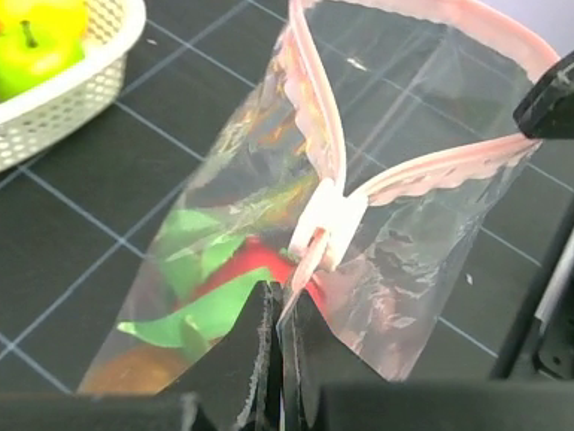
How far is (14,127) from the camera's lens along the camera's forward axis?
43.0cm

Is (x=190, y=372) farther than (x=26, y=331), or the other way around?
(x=26, y=331)

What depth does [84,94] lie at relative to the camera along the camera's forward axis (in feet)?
1.53

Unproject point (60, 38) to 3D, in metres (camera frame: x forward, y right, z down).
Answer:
(0.466, -0.179, -0.140)

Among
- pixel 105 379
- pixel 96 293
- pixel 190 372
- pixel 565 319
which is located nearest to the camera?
pixel 190 372

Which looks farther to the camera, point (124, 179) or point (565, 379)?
point (124, 179)

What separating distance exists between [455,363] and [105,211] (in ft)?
0.98

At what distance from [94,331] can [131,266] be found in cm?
5.7

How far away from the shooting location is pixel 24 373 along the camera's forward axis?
389 millimetres

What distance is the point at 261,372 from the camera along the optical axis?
8.9 centimetres

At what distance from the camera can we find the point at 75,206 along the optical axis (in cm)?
46.6

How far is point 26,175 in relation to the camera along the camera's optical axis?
476 millimetres

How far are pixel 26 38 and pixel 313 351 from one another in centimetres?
44.4

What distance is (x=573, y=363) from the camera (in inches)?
17.46

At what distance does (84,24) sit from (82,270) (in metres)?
0.23

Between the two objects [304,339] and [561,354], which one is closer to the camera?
[304,339]

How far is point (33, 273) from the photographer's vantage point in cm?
42.9

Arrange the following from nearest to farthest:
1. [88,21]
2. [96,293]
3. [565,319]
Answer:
1. [96,293]
2. [565,319]
3. [88,21]

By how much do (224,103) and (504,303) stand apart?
306 mm

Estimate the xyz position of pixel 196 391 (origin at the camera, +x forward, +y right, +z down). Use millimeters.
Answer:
(81, -13, 25)

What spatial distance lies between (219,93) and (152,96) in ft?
0.20

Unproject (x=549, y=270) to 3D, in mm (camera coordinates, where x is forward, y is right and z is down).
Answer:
(503, 228, 48)

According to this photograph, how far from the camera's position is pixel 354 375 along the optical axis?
8.6 cm
